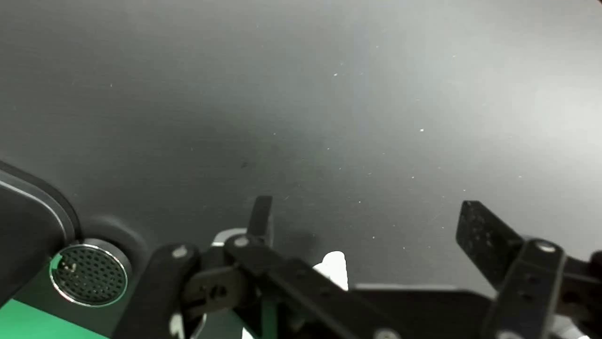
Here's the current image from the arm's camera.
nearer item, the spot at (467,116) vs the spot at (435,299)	the spot at (435,299)
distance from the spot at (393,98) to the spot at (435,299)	326 millimeters
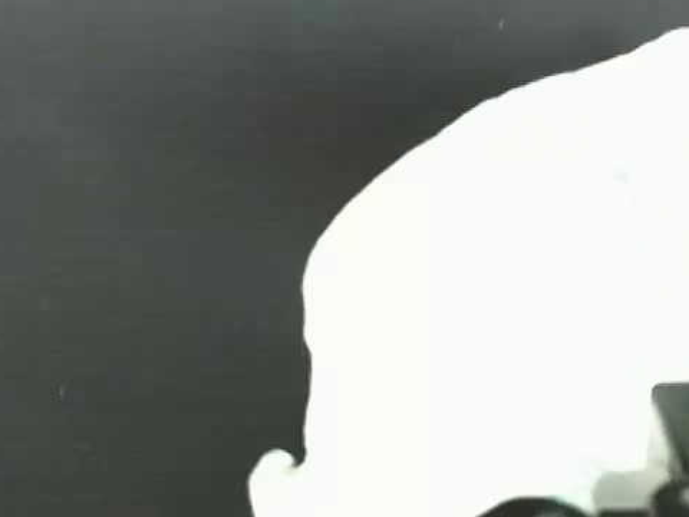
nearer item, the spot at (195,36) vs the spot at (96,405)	the spot at (195,36)
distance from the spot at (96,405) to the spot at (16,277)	45 millimeters
